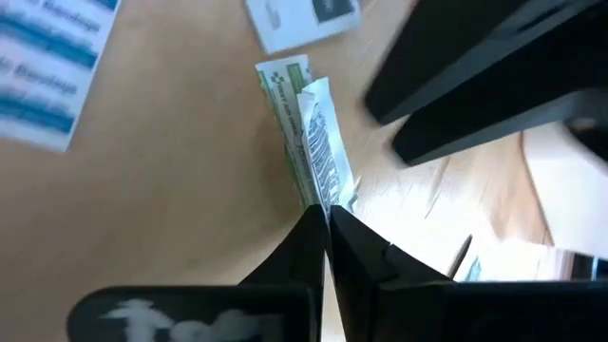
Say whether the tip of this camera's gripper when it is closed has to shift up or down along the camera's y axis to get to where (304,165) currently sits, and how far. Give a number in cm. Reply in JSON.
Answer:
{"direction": "up", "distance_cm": 2.0}

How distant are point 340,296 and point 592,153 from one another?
0.141 metres

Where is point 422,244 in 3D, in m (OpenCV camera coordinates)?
(0.063, 0.040, 0.163)

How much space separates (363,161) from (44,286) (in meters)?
0.109

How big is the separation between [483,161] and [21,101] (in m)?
0.240

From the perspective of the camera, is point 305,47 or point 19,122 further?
point 305,47

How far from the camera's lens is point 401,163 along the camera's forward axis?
0.109 metres

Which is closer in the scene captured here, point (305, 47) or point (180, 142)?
point (180, 142)

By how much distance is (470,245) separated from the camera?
0.661ft

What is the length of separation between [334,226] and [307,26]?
0.072m

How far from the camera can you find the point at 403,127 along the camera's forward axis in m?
0.112

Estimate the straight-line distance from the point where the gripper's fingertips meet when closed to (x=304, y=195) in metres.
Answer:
0.014

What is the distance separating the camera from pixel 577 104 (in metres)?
0.093

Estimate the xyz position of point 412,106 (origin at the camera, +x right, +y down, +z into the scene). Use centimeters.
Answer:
(3.0, -1.7, 8.4)

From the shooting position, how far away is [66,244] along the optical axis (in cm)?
6.7

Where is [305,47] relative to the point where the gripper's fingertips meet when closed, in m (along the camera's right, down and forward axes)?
(-0.010, -0.063, 0.003)

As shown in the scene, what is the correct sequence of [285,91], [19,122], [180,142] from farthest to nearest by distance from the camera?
1. [285,91]
2. [180,142]
3. [19,122]

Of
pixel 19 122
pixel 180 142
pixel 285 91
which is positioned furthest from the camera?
pixel 285 91

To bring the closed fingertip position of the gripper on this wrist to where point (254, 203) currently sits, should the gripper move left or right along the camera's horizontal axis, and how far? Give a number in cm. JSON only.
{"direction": "left", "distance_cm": 2.6}

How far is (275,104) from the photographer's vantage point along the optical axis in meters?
0.104

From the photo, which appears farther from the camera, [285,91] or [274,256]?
[285,91]

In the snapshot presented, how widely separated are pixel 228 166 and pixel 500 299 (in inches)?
2.93

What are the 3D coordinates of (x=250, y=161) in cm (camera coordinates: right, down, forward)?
(-1.7, -0.3, 9.7)

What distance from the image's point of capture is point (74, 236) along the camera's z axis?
2.70 inches

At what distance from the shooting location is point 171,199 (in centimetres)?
8.2

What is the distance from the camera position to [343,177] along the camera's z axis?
4.87 inches
